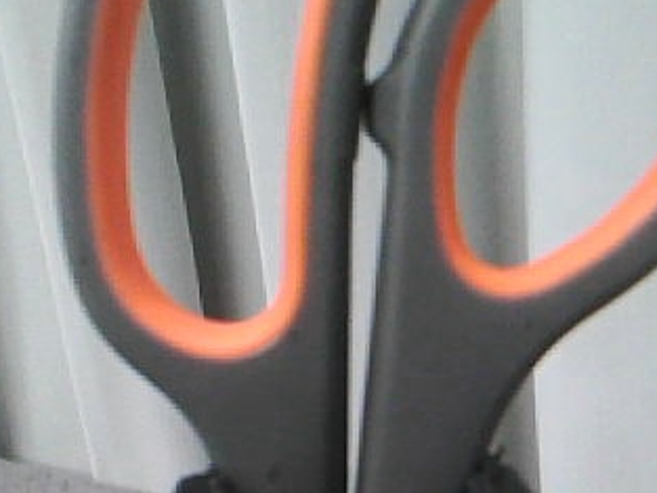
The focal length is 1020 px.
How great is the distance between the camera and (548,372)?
397 millimetres

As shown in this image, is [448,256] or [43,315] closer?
[448,256]

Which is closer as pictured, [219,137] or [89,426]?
[219,137]

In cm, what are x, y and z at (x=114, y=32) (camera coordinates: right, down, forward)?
(-2.2, -2.2, 10.8)

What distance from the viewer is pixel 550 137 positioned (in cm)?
36.9

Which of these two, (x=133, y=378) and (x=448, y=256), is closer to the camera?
(x=448, y=256)

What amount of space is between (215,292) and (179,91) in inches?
3.74

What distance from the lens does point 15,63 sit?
440 millimetres

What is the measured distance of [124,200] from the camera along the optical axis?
11.2 cm

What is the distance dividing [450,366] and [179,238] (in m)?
0.374

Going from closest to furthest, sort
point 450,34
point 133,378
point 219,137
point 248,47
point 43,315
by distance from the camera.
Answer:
point 450,34 → point 248,47 → point 219,137 → point 133,378 → point 43,315

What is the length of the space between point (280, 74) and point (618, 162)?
131 mm

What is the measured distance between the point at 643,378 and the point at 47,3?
27.9 cm

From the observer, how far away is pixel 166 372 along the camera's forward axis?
10.9 cm

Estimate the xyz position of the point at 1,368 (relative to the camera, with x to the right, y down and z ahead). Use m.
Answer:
(-0.184, 0.068, 0.581)

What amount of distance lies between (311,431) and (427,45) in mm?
42

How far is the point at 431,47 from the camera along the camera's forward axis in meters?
0.105

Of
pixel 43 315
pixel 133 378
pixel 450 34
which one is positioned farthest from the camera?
pixel 43 315

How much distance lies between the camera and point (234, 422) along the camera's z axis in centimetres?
10.9

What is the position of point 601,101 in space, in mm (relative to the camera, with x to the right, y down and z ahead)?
(93, -49, 351)

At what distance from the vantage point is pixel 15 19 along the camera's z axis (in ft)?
1.420

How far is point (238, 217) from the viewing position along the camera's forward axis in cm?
47.7
